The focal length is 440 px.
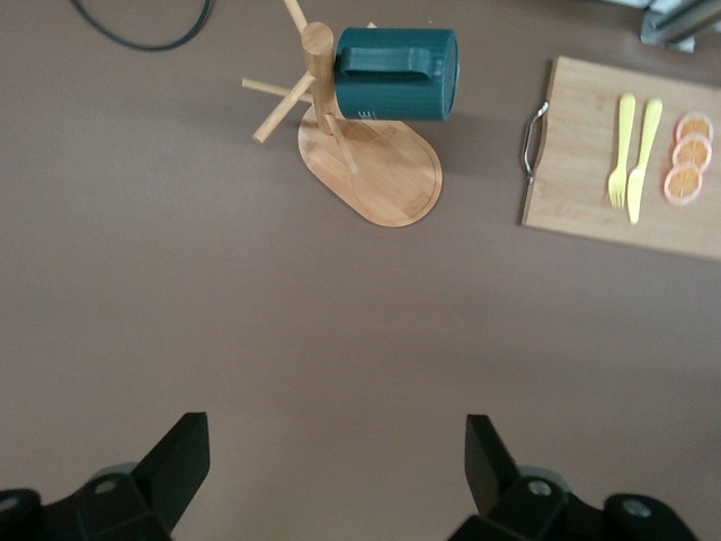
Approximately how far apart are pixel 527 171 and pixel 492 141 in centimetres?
6.7

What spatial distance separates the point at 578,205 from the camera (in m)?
0.629

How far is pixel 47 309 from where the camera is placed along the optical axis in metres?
0.611

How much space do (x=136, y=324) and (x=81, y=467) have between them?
0.766ft

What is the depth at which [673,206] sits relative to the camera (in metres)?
0.639

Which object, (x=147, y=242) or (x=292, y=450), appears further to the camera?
(x=292, y=450)

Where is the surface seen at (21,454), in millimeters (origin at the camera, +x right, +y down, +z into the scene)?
(-498, 261, 631)

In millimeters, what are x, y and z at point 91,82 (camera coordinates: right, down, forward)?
(-367, -259, 583)

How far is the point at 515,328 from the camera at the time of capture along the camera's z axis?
2.164 feet

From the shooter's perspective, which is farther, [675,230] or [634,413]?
[634,413]

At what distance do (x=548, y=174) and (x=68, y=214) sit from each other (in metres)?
0.675

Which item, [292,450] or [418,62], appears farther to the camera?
[292,450]

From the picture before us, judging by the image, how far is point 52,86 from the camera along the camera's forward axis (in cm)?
58.0

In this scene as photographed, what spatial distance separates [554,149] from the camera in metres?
0.618

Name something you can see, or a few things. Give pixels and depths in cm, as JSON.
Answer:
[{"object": "cup", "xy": [401, 73], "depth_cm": 36.2}]

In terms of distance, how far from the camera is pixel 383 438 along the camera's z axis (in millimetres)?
665

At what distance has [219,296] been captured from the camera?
625 millimetres

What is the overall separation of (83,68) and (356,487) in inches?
28.03
